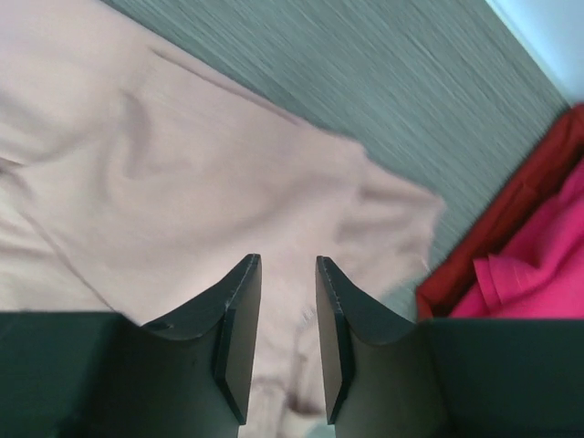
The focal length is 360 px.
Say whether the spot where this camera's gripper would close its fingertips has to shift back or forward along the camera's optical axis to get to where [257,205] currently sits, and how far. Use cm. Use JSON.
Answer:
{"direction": "forward", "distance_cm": 9.6}

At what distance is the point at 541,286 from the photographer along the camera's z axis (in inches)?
9.34

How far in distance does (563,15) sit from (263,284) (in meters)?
0.284

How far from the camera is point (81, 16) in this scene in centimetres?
20.3

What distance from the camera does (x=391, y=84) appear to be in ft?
0.822

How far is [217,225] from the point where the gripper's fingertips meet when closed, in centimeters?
10.5

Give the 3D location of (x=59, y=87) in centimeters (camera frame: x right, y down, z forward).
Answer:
(-13.7, -7.7, 20.7)

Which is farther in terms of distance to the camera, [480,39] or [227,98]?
[480,39]

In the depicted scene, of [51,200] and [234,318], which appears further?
[51,200]

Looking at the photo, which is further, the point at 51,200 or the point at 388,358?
the point at 51,200

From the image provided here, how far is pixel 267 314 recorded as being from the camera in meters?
0.261

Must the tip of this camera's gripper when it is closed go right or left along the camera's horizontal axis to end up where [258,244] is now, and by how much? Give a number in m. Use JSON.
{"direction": "left", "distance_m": 0.021}

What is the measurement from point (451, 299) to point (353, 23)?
0.696 ft

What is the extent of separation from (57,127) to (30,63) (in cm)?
3.7

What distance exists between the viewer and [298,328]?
269mm

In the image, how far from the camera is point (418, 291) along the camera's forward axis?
28.3 centimetres

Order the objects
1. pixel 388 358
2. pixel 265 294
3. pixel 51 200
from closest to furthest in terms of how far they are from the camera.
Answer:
pixel 388 358 < pixel 51 200 < pixel 265 294

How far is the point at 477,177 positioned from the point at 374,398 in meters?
0.268

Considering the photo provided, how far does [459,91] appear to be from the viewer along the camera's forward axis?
0.263 metres

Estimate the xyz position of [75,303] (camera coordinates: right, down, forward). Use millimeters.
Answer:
(-142, 55, 231)

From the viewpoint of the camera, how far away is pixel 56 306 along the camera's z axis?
0.229 m

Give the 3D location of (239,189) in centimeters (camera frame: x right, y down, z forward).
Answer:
(-3.6, -2.0, 24.1)

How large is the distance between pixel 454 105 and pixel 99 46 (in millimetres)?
242

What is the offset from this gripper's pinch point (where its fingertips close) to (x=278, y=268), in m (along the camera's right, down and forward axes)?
(-0.008, 0.018, 0.107)

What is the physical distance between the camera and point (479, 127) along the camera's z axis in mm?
272

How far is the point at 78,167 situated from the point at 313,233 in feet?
0.515

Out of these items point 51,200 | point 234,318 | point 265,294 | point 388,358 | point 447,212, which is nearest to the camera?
point 388,358
